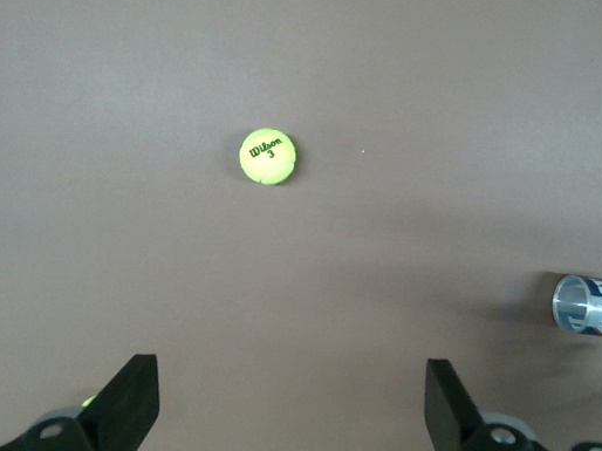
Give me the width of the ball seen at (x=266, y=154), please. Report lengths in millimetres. ~68 millimetres.
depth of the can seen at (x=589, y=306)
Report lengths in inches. ~22.2 inches.
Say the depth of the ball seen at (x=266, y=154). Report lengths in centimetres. ~53.9 centimetres.
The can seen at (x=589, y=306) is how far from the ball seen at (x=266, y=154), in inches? ~17.5 inches.
